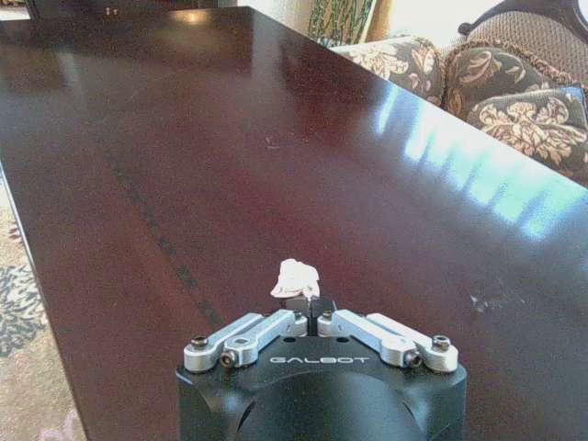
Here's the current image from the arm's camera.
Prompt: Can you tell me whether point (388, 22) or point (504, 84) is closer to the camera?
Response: point (504, 84)

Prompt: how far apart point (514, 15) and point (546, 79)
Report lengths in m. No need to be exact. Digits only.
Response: 0.3

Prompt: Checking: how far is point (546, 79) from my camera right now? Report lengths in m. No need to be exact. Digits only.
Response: 1.2

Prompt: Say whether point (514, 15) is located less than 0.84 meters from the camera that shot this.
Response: No

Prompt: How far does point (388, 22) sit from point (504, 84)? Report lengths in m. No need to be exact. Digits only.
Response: 1.4

